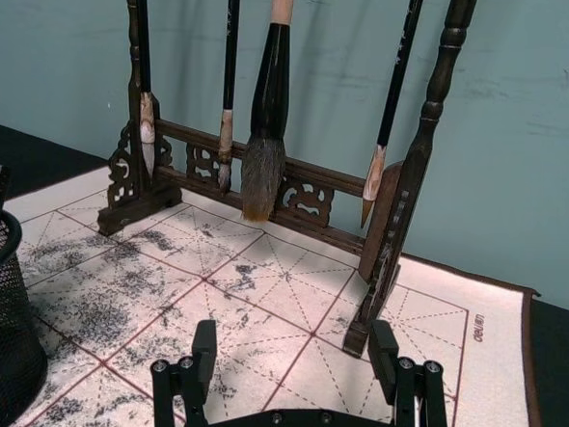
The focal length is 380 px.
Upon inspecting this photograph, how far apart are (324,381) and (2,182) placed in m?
0.22

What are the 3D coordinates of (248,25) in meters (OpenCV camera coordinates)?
(-0.036, -0.189, 0.379)

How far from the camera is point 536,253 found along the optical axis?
341 millimetres

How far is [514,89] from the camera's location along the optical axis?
11.97 inches

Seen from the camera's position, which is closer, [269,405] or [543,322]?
[269,405]

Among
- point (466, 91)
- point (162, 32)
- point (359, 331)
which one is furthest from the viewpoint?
point (162, 32)

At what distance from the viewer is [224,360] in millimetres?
246

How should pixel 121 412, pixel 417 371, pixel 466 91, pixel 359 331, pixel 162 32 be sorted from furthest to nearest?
pixel 162 32 → pixel 466 91 → pixel 359 331 → pixel 121 412 → pixel 417 371

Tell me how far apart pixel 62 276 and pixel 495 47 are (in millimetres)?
389

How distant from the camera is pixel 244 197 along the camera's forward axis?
11.29 inches

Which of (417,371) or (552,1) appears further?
(552,1)

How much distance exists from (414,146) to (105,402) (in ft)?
0.78

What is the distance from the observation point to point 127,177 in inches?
14.16

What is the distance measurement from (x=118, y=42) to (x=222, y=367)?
41.0 cm

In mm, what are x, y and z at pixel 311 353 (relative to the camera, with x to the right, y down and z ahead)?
(19, 96, 260)

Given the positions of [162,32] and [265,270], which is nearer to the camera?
[265,270]

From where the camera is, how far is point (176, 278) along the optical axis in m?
0.31

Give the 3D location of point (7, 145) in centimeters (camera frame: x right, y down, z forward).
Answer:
(-39.9, -9.9, 53.2)

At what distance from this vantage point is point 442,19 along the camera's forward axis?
308 millimetres

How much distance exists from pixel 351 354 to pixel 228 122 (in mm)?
191

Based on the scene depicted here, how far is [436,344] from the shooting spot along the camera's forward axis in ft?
0.91

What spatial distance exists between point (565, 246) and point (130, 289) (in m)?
0.36

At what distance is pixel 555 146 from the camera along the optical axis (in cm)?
30.6
